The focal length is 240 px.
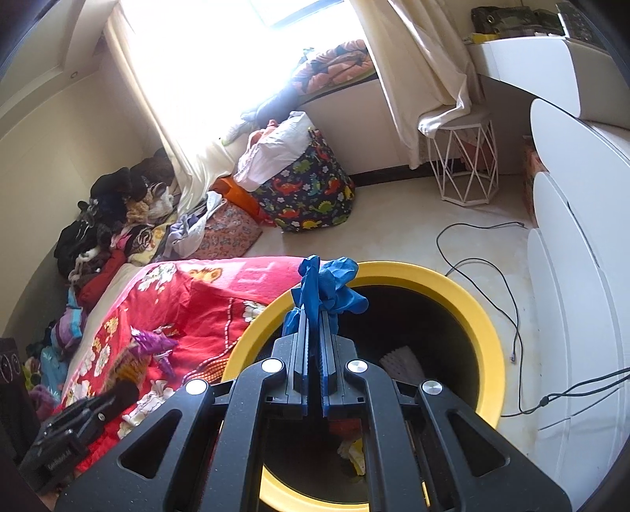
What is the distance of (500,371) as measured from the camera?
127 mm

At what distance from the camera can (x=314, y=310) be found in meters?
0.113

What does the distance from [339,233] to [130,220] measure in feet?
4.997

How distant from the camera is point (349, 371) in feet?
0.250

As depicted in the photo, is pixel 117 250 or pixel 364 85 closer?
pixel 364 85

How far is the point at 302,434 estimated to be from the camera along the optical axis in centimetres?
26.5

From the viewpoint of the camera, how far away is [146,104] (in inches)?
49.08

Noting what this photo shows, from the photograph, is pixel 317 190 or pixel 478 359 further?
pixel 317 190

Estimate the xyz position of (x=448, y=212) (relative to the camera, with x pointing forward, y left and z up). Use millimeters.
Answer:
(1009, -641, 219)

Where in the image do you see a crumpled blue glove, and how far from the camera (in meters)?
(327, 287), 0.125 meters

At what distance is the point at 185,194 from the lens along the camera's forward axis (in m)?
1.626

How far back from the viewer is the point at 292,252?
4.426 feet

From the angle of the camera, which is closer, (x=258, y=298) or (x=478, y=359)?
(x=478, y=359)

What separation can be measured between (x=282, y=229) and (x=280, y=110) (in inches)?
29.30

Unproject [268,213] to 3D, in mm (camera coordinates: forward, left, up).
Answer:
(1401, 267, 265)

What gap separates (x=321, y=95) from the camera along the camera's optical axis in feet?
3.784

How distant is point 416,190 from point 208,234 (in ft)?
4.129

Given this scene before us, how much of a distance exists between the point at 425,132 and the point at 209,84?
1.699m
